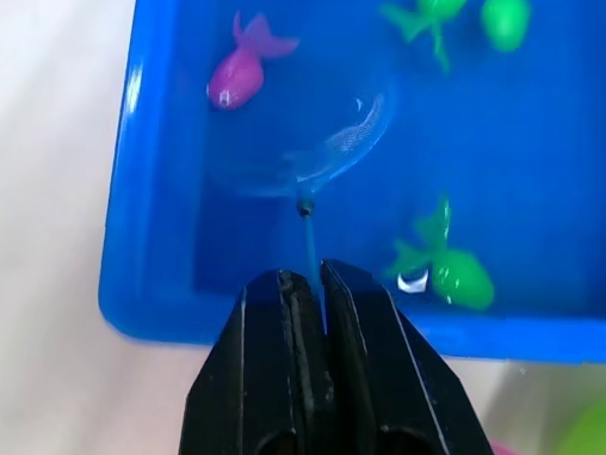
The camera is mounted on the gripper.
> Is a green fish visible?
Yes.
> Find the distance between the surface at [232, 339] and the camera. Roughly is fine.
About 67mm.
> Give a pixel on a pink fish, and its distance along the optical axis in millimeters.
[240, 73], 174mm
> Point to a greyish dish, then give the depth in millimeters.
No greyish dish in this image.
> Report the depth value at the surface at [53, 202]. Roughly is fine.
About 191mm.
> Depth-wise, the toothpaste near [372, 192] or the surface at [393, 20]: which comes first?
Toothpaste not found.
